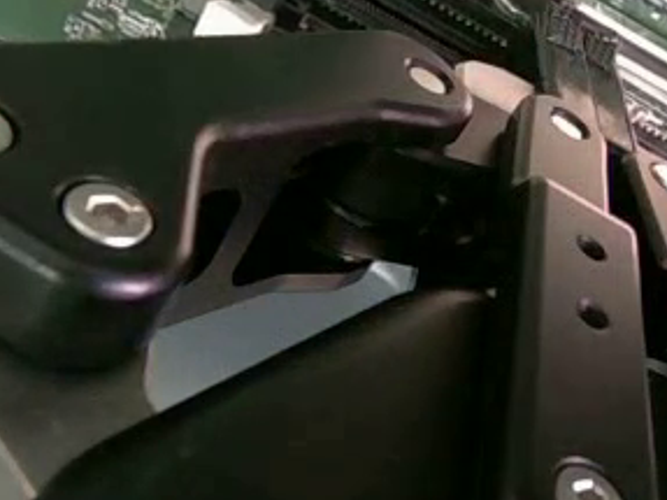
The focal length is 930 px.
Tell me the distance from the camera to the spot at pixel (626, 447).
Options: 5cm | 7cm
7cm
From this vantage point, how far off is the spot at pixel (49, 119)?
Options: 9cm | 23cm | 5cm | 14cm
9cm
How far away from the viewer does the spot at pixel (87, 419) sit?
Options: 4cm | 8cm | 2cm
8cm
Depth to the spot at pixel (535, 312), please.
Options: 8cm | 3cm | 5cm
8cm
